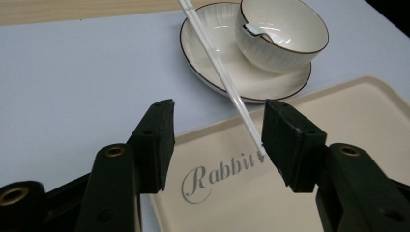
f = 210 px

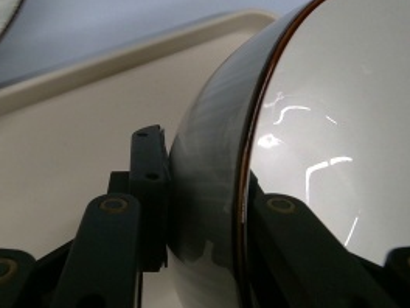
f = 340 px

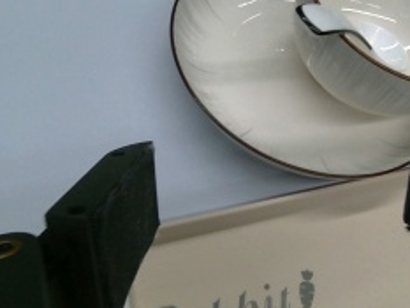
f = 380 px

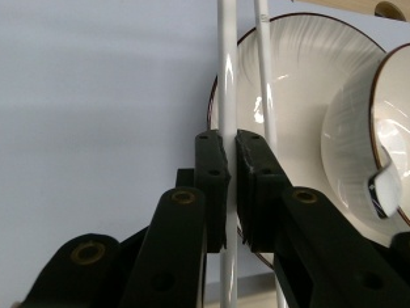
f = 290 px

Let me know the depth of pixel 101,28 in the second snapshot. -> Its depth is about 0.152 meters.
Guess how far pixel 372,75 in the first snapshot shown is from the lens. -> That's 0.326 meters.
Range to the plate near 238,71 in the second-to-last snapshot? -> Close to 0.246 meters.
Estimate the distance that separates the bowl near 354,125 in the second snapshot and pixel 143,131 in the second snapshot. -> That's roughly 0.092 meters.
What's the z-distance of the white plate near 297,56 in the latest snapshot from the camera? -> 0.208 meters.
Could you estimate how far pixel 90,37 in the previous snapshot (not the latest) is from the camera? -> The camera is 0.254 meters from pixel 90,37 in the previous snapshot (not the latest).
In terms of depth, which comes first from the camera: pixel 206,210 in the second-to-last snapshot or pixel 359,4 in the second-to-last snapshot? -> Pixel 206,210 in the second-to-last snapshot, by the look of it.
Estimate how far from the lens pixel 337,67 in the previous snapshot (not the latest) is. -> It's roughly 0.191 meters from the lens.
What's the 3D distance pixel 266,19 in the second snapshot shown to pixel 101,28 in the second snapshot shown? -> Approximately 0.090 meters.
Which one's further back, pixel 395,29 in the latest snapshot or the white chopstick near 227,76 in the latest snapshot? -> Looks like pixel 395,29 in the latest snapshot.
